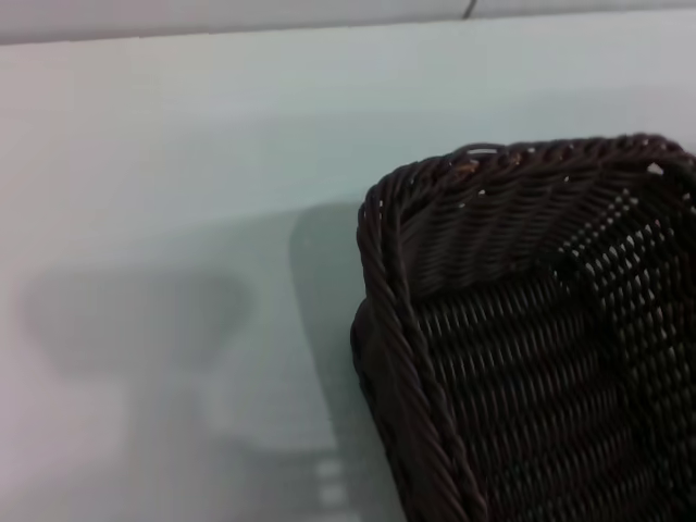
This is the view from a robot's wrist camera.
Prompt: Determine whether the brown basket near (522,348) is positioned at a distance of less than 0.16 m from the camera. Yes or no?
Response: No.

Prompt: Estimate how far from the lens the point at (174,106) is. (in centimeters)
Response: 38.0 cm.

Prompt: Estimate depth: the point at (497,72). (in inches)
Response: 18.0 in.

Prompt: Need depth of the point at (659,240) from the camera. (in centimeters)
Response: 36.3 cm.

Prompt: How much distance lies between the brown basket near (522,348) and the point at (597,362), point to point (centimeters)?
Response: 4.8 cm.

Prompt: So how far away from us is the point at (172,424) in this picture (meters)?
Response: 0.313 m.

